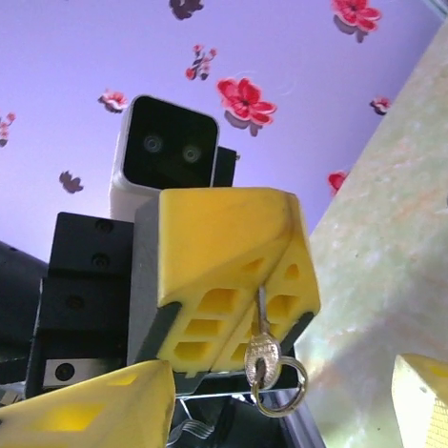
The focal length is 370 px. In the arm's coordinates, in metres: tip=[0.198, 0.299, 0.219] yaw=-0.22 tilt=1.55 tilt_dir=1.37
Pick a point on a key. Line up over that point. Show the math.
Key: at (263, 355)
Spot straight below the gripper: (283, 374)
Gap right in the image ~ 0.002 m
Gap up in the image ~ 0.002 m
Image right, in the arm's axes = (cos(yaw), sin(yaw)) = (cos(-0.22), sin(-0.22)) = (0.976, -0.218)
Image up, in the arm's axes = (-sin(yaw), cos(yaw)) = (0.218, 0.976)
Move = gap right * image right + gap up * image up = 0.002 * (0.976, -0.218) + 0.002 * (0.218, 0.976) = (0.002, 0.002) m
Target = tip + move = (0.198, 0.299) + (0.002, 0.002) = (0.200, 0.301) m
Distance to move = sqrt(0.002**2 + 0.002**2) = 0.003 m
Already lined up (within 0.02 m)? 0.003 < 0.02, so yes
